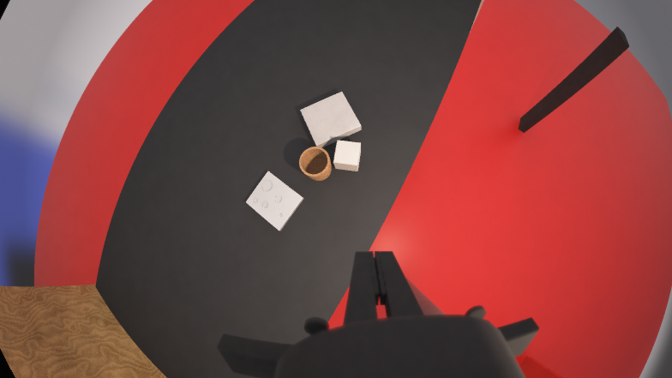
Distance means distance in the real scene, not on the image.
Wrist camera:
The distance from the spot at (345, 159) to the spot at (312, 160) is 74 millimetres.
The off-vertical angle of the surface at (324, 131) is 90 degrees.
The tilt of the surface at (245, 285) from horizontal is 0 degrees.
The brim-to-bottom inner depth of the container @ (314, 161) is 44 millimetres.
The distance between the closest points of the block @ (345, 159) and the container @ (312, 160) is 5 millimetres.
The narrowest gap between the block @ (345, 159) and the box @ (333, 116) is 15 millimetres.
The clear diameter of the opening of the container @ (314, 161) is 46 millimetres.
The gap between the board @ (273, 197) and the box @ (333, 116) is 90 millimetres.
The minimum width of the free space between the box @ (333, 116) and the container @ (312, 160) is 14 millimetres.
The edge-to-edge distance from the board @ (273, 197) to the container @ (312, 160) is 37 millimetres.
